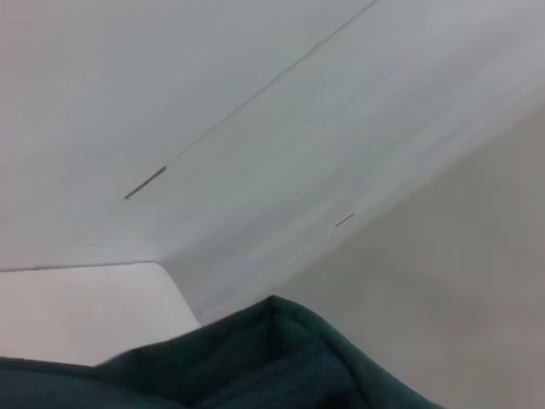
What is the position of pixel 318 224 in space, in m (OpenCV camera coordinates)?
(0.083, 0.036, 1.225)

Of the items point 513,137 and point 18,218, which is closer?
point 18,218

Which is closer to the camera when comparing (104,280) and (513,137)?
(104,280)

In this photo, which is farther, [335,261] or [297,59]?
[335,261]

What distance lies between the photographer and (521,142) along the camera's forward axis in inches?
63.01

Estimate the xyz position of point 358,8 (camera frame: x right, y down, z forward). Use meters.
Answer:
(0.064, -0.145, 0.508)

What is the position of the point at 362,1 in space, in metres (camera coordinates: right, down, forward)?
(0.065, -0.148, 0.500)

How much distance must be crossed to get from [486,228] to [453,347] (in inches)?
11.55

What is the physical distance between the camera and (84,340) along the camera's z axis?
1.978 feet

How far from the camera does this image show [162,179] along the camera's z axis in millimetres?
586

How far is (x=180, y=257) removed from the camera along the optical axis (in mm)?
855

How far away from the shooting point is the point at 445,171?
5.391 ft

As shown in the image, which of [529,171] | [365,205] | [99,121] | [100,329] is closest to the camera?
[99,121]

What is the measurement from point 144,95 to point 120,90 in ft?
0.081

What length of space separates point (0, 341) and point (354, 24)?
35.5 cm

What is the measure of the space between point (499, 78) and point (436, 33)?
376 mm

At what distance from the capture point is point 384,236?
5.531ft

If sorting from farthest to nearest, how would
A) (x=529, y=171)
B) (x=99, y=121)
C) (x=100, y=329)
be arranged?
(x=529, y=171) > (x=100, y=329) > (x=99, y=121)

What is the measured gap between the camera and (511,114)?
4.680 feet

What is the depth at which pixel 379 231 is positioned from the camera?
1.688 metres

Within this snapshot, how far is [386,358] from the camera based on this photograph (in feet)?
5.564

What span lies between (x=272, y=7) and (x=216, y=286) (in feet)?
2.574

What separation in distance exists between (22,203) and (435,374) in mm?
1381
